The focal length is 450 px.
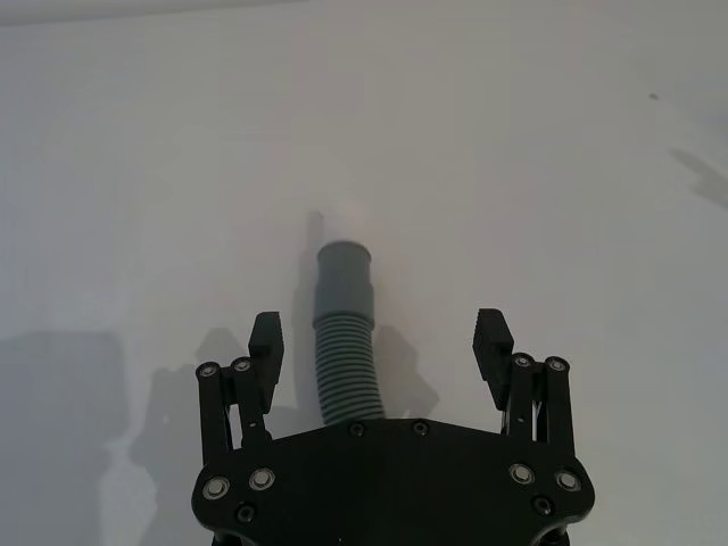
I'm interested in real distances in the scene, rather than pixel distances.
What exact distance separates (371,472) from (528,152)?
0.840 ft

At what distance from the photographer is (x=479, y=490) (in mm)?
96

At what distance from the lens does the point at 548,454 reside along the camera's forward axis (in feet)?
0.346

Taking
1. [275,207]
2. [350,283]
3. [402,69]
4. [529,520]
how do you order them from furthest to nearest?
[402,69] → [275,207] → [350,283] → [529,520]

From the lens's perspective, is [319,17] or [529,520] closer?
[529,520]

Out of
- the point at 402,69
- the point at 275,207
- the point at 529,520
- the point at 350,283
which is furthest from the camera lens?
the point at 402,69

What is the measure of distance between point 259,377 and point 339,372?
0.038 meters

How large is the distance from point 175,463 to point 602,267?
23.9cm

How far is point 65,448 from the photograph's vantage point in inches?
6.97

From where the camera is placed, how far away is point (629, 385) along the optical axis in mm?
219

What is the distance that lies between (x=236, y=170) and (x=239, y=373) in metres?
0.151

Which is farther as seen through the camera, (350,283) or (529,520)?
(350,283)

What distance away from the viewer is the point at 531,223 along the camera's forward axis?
265 millimetres

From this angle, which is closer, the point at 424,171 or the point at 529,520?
the point at 529,520

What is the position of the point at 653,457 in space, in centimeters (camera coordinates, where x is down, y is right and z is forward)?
(8.3, 13.1, 20.0)

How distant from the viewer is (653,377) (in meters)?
0.222

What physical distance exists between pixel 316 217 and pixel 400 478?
0.172 m

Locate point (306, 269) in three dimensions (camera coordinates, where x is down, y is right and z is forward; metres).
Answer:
(-0.003, -0.029, 0.232)

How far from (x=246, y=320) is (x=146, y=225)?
76 mm

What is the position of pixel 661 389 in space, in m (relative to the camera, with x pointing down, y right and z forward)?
(0.057, 0.147, 0.219)

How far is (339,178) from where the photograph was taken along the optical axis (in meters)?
0.264

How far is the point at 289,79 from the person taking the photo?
30.0 cm

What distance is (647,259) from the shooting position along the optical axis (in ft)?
0.857
